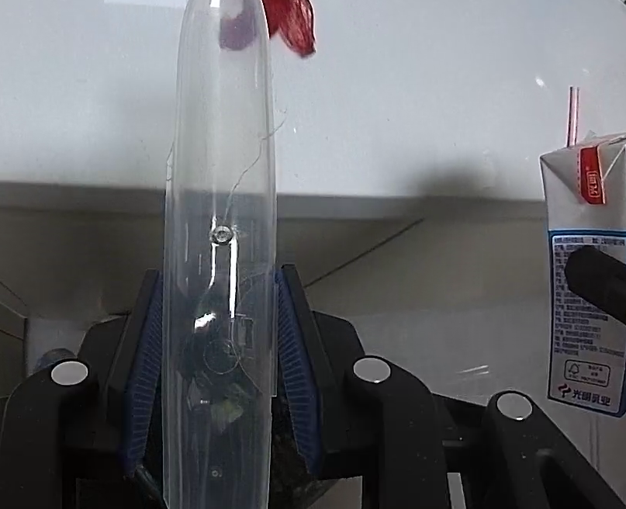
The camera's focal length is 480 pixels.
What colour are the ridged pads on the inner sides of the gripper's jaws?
Dark blue
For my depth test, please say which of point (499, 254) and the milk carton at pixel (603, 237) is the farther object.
Point (499, 254).
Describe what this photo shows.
A black gripper reaches in from the bottom of the view, with a long, clear plastic object between its jaws. Beyond it is a white surface with something red near the top, and a drink carton with a straw stands at the right. A pale tiled floor can be seen below the edge of the surface.
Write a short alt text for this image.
A black gripper with a long, see-through plastic object between its jaws, near a white surface and a drink carton with a straw.
